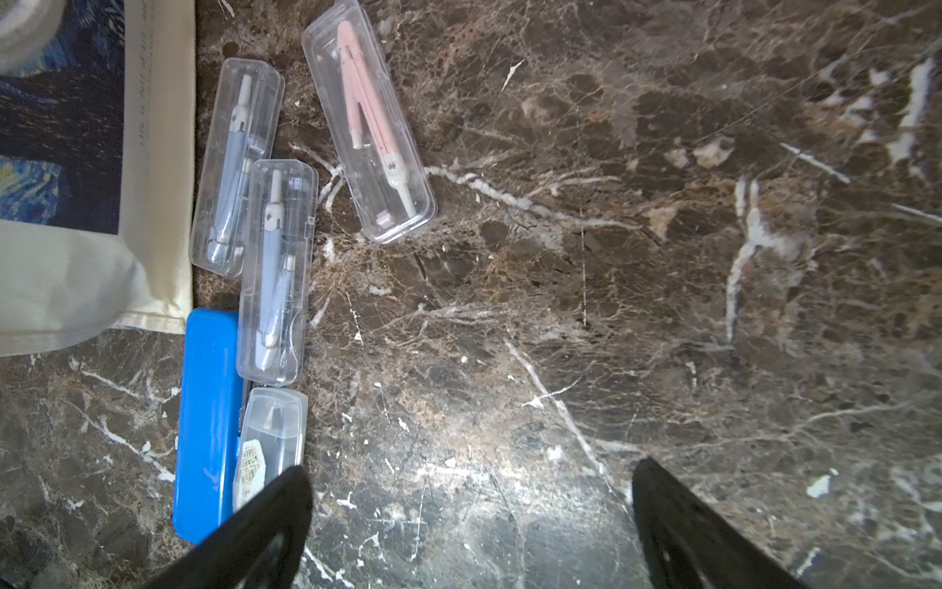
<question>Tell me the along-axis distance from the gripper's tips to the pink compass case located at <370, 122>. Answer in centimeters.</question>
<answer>15.6</answer>
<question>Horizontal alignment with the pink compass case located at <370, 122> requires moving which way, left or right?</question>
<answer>left</answer>
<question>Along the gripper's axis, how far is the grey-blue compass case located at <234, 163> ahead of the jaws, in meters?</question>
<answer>0.181</answer>
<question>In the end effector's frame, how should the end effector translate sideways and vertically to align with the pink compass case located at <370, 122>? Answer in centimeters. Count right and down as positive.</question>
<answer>(-6.1, -8.5)</answer>
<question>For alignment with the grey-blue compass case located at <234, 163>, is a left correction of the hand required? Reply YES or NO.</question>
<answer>YES</answer>
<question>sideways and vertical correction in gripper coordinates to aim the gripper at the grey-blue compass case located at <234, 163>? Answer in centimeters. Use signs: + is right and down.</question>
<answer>(-16.8, -6.0)</answer>
